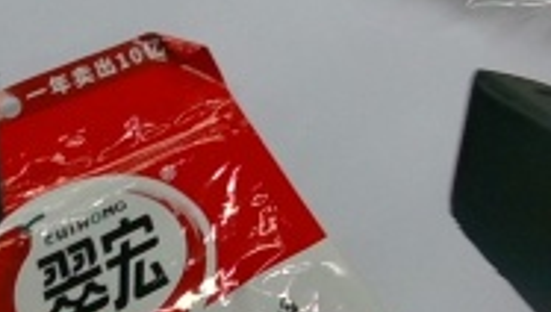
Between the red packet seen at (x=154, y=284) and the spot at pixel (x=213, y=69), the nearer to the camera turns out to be the red packet seen at (x=154, y=284).
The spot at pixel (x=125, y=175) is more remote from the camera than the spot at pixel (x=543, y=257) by 132 mm.
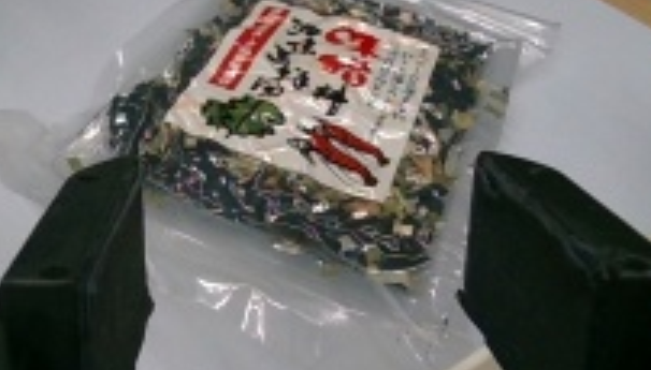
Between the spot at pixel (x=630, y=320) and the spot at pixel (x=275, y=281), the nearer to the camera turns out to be the spot at pixel (x=630, y=320).
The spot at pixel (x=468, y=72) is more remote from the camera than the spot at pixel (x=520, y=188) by 267 mm.
